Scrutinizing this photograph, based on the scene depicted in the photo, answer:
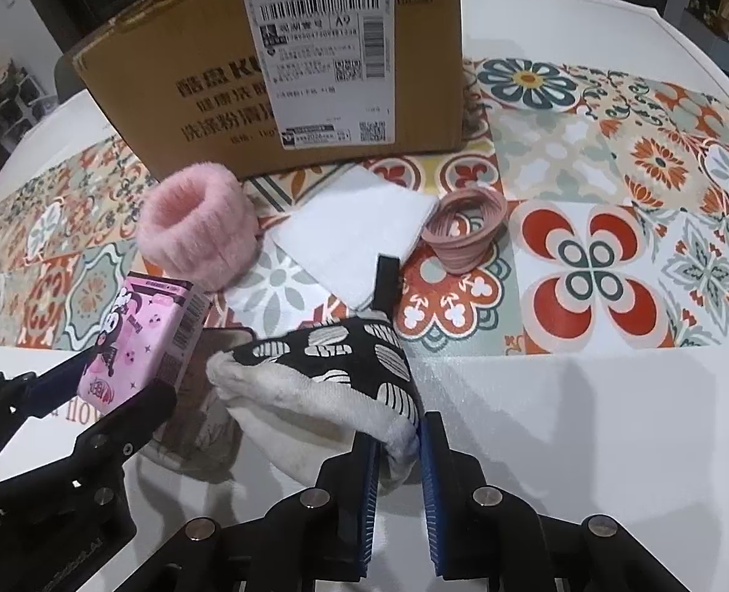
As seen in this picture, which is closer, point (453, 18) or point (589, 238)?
point (453, 18)

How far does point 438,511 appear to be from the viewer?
0.070 meters

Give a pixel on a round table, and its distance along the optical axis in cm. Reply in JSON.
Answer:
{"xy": [668, 454], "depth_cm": 13.2}

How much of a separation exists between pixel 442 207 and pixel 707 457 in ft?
0.672

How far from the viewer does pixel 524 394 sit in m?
0.163

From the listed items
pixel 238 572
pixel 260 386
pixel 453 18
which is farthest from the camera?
pixel 453 18

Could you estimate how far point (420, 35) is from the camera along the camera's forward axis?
16.0cm

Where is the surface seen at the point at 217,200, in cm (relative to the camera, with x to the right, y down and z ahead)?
(-8.1, -5.3, 19.3)

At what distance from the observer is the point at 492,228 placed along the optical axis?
181 mm

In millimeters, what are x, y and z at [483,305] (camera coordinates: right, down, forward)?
(60, 5, 187)

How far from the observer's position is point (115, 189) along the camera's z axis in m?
0.315

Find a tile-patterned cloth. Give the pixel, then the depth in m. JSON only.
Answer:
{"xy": [638, 221], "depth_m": 0.191}

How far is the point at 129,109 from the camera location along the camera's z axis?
0.625ft

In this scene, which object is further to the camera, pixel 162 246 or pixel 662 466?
pixel 162 246

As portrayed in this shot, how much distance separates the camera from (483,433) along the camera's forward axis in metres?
0.160

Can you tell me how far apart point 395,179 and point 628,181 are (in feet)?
0.530

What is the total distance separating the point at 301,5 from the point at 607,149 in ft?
0.733

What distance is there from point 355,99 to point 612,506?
0.255 meters

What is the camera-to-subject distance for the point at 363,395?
0.383ft
